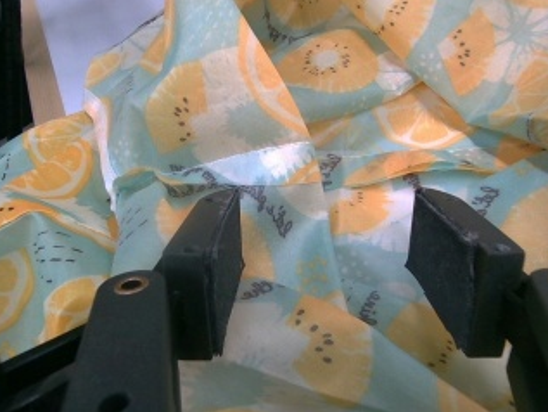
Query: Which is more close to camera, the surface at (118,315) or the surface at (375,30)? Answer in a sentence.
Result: The closer one is the surface at (118,315).
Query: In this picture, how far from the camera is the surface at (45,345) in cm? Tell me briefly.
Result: Somewhere near 7.1 cm.
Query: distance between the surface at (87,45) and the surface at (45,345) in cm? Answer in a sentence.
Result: My estimate is 26.4 cm.
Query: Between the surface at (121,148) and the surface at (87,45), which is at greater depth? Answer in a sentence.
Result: The surface at (87,45) is more distant.
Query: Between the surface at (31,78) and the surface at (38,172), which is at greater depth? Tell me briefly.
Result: the surface at (31,78)
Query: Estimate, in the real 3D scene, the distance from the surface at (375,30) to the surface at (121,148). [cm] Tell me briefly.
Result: Straight line: 11.4 cm.
